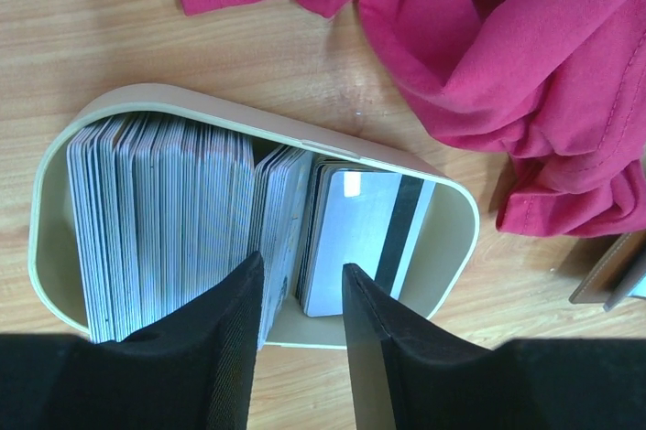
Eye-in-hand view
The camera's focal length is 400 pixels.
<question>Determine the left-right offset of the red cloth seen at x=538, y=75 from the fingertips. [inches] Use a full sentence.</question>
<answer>The side offset from the fingertips to the red cloth seen at x=538, y=75 works out to 3.1in to the right.</answer>
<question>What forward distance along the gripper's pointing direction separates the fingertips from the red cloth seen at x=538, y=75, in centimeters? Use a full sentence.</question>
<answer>The fingertips would come level with the red cloth seen at x=538, y=75 after a forward move of 4.1cm.</answer>
